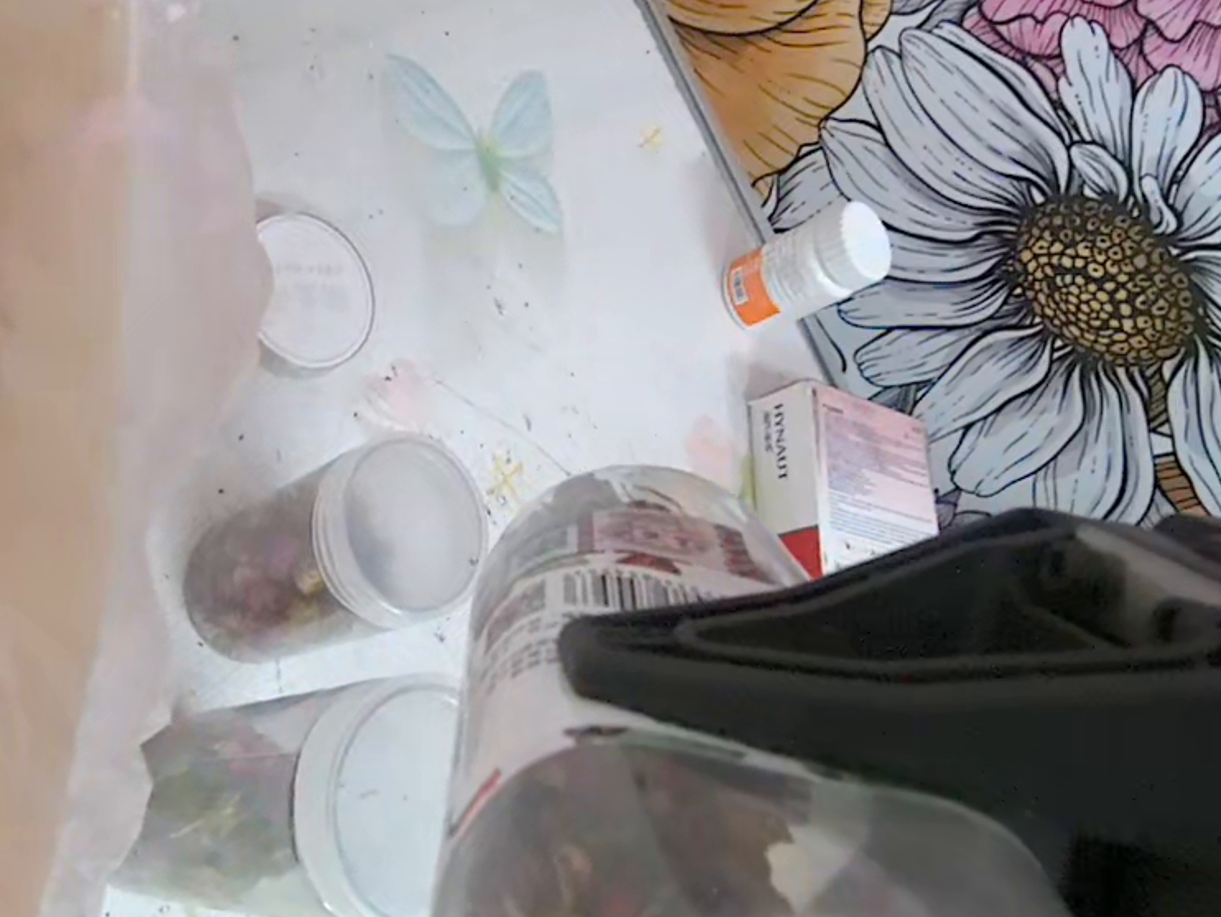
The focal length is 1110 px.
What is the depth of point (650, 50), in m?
0.651
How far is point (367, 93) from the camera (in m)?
0.523
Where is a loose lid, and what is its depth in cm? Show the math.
Pixel: (311, 292)
Endpoints: (315, 216), (317, 372)
Apparent span = sqrt((317 - 315)^2 + (372 - 216)^2) = 156 px
Real span: about 6.4 cm
Distance = focal length * real span / apparent span = 1110 * 6.4 / 156 = 45.5 cm
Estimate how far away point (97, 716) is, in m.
0.129
